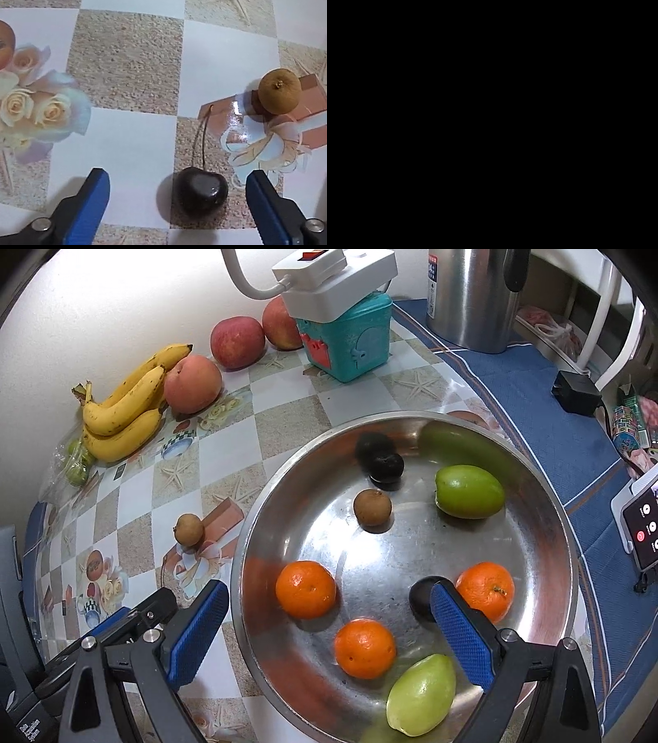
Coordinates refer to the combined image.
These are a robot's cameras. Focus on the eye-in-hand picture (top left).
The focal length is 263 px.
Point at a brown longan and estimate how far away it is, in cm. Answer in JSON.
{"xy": [280, 91], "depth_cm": 13.2}
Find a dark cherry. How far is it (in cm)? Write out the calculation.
Location: (199, 191)
Edge pixels: (173, 187), (225, 202)
Size in pixels = √((225 - 173)² + (202 - 187)²) = 54 px
Real size ≈ 2.5 cm
Depth = focal length · real size / size in pixels = 263 · 2.5 / 54 = 12.2 cm
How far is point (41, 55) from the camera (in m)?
0.140
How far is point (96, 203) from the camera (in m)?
0.096
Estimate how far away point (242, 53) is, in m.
0.158
